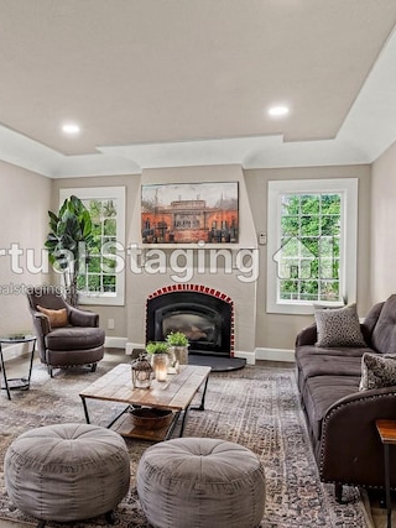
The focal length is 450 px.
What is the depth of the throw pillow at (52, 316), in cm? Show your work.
Edges: (37, 310), (68, 313)
Actual size ≈ 36.7 cm
Apparent size = √((68 - 37)² + (313 - 310)²) = 31 px
Depth = focal length × actual size / apparent size = 450 × 36.7 / 31 = 532.7 cm
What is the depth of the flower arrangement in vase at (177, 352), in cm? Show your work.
Edges: (170, 333), (178, 372)
Actual size ≈ 34.4 cm
Apparent size = √((178 - 170)² + (372 - 333)²) = 40 px
Depth = focal length × actual size / apparent size = 450 × 34.4 / 40 = 387.0 cm
